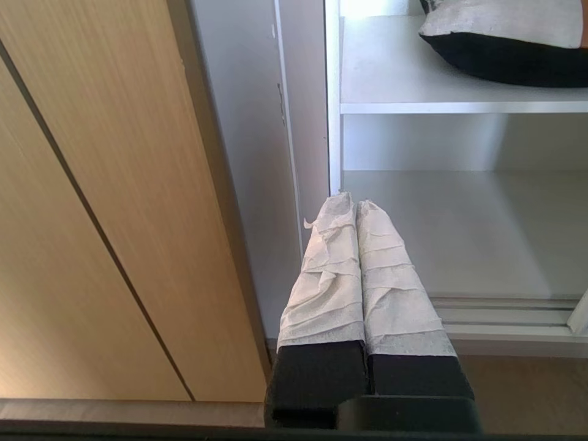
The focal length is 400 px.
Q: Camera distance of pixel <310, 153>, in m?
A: ~0.557 metres
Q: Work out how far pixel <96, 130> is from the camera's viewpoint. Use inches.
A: ~16.2 inches
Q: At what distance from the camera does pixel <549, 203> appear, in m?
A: ~1.096 metres
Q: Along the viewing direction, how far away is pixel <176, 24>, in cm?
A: ~34.8 centimetres
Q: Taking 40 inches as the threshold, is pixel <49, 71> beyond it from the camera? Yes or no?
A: No
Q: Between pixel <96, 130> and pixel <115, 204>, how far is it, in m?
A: ~0.097 metres
